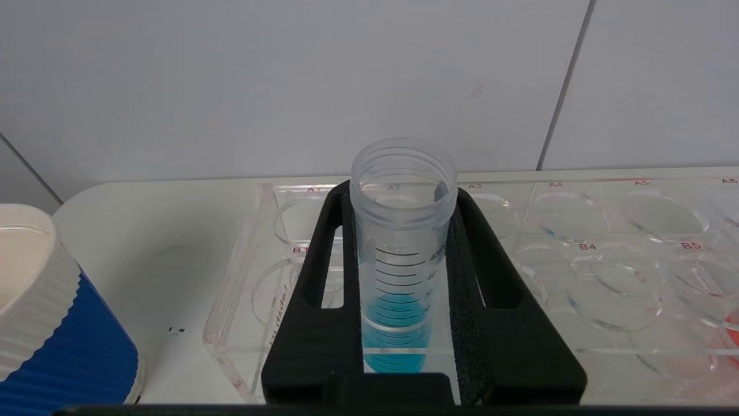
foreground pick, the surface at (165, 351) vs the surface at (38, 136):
The surface at (165, 351)
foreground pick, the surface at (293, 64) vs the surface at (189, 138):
The surface at (293, 64)
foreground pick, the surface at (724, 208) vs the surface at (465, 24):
The surface at (465, 24)
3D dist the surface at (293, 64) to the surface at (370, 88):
52 mm
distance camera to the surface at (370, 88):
243 mm
